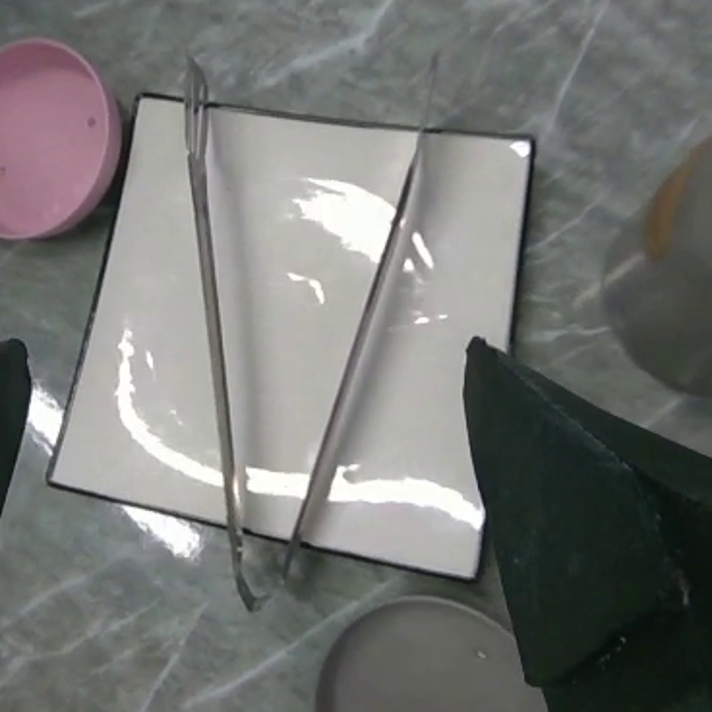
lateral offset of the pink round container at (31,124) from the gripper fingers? Left: 5.3 in
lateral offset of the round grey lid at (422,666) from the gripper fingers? Right: 3.1 in
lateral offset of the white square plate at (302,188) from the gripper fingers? Right: 0.9 in
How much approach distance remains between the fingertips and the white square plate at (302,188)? 8.3 in
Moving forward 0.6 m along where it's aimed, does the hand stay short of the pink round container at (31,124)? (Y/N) N
